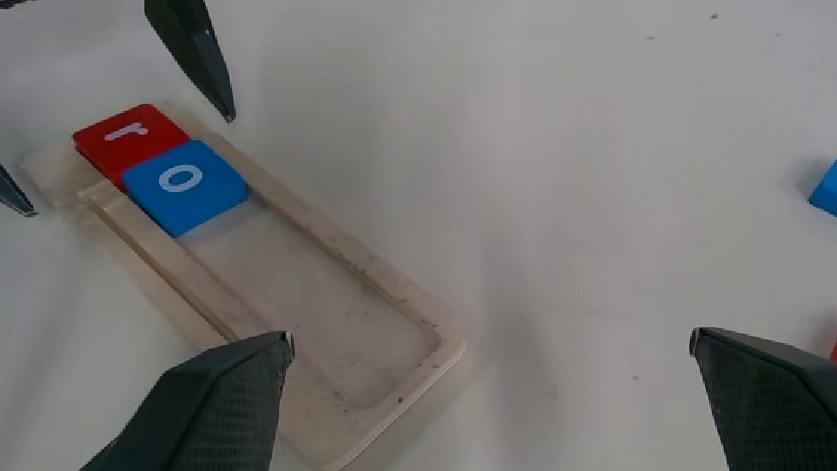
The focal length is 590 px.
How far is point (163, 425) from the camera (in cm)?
6.6
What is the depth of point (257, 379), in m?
0.09
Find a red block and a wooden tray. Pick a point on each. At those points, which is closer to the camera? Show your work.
Red block: pixel (140, 134), depth ≈ 23.5 cm
Wooden tray: pixel (264, 268), depth ≈ 20.3 cm
Comparison: 20.3 < 23.5
Closer to the camera: wooden tray
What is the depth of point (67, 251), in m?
0.21
